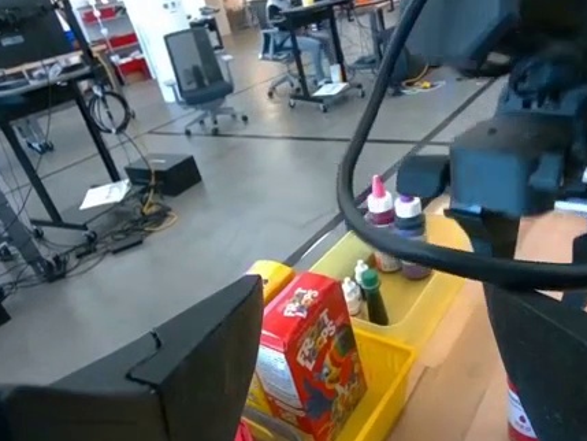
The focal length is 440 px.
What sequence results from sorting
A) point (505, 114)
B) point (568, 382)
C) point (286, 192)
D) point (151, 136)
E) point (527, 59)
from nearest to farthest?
point (568, 382)
point (527, 59)
point (505, 114)
point (286, 192)
point (151, 136)

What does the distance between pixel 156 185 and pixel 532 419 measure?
11.043ft

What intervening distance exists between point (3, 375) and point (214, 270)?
3.183ft

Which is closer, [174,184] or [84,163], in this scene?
[174,184]

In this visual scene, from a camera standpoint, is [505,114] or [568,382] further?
[505,114]

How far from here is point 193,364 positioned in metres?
0.069

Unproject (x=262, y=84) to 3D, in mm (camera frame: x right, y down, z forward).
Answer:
(-365, -1632, 5361)

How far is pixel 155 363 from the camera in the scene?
2.59 inches

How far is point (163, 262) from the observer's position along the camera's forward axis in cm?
252.3

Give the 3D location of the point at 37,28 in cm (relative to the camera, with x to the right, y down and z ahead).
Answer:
(-144.9, -109.7, 265.4)

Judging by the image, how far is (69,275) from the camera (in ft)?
8.784

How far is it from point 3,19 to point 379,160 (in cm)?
230.2

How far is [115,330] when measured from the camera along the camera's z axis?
2077 millimetres

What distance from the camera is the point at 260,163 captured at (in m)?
3.516

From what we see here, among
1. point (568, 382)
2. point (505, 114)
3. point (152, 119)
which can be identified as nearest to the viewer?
point (568, 382)

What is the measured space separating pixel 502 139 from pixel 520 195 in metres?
0.031

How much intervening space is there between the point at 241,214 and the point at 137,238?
656 millimetres

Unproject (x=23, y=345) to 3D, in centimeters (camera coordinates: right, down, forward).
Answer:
(-123.0, 57.5, 215.5)

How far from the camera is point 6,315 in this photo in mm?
2362

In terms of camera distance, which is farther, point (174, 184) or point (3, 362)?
point (174, 184)

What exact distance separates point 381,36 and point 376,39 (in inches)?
2.79

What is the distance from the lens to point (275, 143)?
12.699 feet

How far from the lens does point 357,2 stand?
14.192 ft
